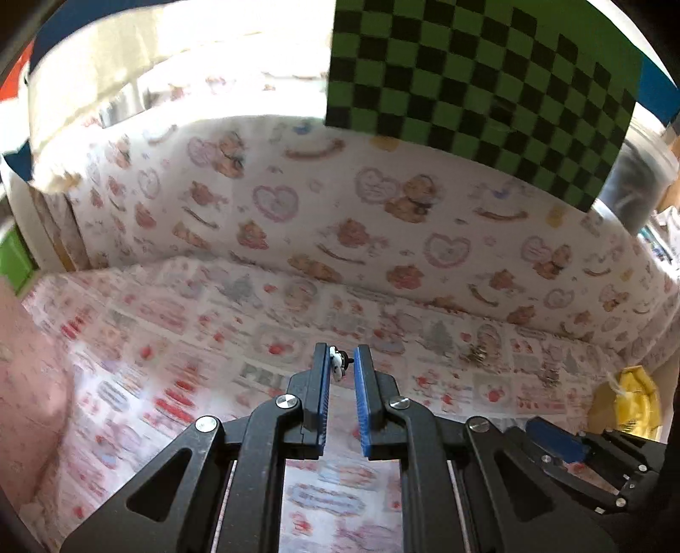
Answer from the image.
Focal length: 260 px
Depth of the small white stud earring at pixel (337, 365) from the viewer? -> Somewhere near 4.9 inches.
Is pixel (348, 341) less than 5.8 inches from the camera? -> No
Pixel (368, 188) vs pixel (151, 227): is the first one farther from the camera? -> No
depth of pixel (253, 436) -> That's 2.4 inches.
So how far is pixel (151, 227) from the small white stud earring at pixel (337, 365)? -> Around 9.3 inches, point to point.
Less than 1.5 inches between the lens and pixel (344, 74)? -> No
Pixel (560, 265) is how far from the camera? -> The camera is 6.2 inches from pixel (560, 265).
